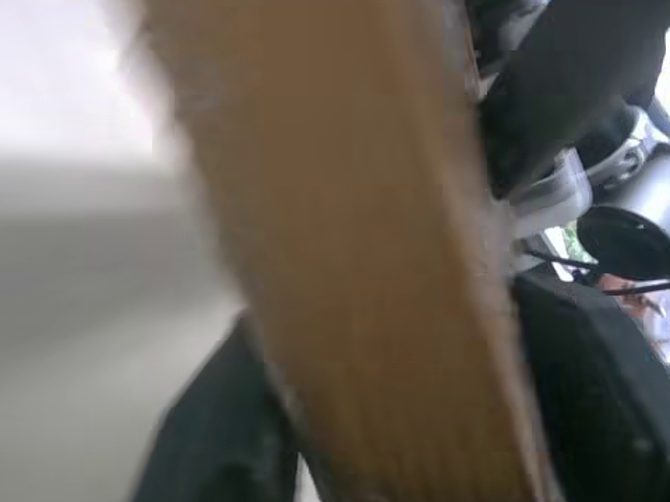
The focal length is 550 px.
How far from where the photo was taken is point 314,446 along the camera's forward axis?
0.213 ft

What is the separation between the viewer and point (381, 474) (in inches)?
2.51

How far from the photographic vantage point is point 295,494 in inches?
2.78

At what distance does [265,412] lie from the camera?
0.064 meters

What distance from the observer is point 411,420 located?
61mm
